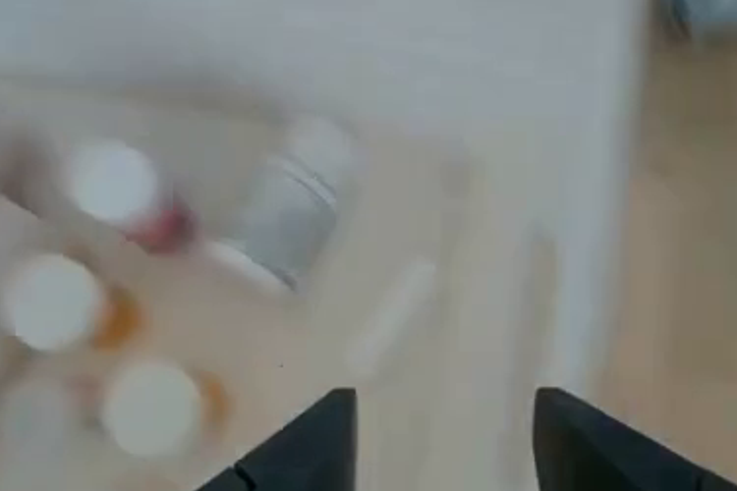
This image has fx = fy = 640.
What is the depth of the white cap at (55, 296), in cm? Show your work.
Real size ~ 4.7 cm
Edge pixels: (24, 343), (78, 263)
Apparent size = sqrt((78 - 24)**2 + (343 - 263)**2) = 97 px
Distance from the camera = focal length * real size / apparent size = 640 * 4.7 / 97 = 31.0 cm
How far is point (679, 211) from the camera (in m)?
0.39
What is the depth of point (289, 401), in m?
0.36
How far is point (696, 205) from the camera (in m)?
0.39
